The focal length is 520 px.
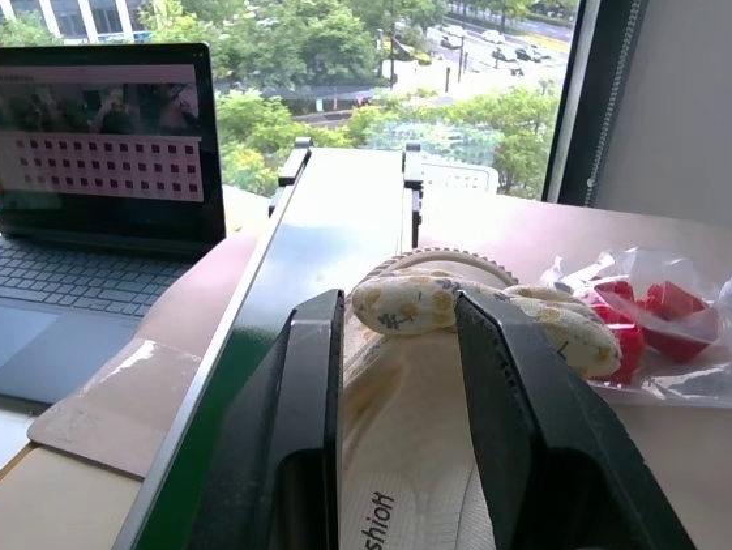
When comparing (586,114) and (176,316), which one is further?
(586,114)

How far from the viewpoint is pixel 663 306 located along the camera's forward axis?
333 millimetres

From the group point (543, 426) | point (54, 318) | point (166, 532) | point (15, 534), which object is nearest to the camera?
point (543, 426)

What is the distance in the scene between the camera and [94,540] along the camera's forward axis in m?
0.228

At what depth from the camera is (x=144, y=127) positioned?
0.531 m

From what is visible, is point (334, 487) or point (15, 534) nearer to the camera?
point (334, 487)

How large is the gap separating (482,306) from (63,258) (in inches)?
23.94

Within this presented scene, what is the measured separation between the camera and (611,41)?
0.621 m

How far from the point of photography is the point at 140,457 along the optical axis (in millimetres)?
258

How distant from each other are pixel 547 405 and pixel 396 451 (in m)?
0.116

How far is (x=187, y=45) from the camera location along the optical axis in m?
0.500

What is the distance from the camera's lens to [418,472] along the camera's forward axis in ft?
0.558

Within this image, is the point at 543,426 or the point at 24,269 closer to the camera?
the point at 543,426

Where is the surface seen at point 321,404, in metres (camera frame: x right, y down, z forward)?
(-0.005, 0.016, 0.064)

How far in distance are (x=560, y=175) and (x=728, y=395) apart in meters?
0.521

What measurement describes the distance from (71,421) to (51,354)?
0.185 metres

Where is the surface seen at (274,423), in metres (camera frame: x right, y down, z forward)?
(-0.011, 0.018, 0.062)

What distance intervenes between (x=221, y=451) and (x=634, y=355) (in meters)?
0.307

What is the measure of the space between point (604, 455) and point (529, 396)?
0.035 ft

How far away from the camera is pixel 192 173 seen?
0.542m

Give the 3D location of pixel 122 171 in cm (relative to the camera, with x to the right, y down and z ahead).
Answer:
(-26.5, -11.2, 55.6)

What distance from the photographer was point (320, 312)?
0.083m

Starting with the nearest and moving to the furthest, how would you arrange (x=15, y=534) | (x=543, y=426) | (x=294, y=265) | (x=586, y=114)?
(x=543, y=426) → (x=15, y=534) → (x=294, y=265) → (x=586, y=114)
